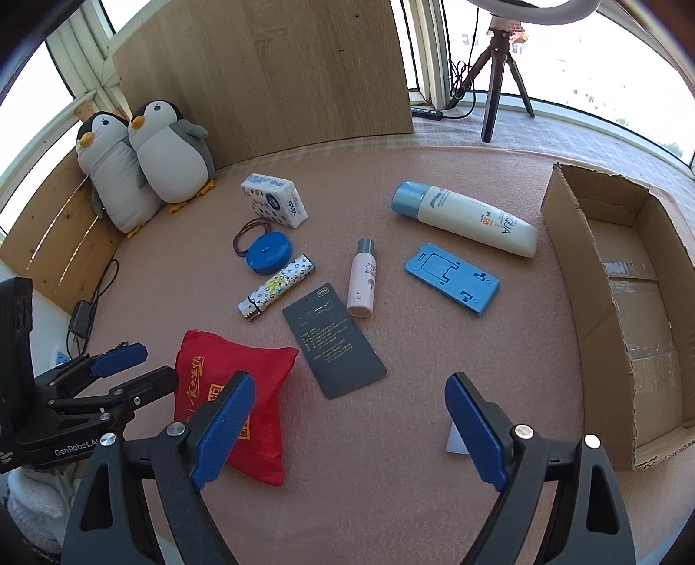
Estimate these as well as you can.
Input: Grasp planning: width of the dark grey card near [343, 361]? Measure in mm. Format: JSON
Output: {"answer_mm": 48}
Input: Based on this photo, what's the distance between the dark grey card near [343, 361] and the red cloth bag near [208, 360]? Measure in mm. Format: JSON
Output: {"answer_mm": 103}
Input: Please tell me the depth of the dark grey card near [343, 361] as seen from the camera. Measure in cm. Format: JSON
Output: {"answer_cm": 20.1}
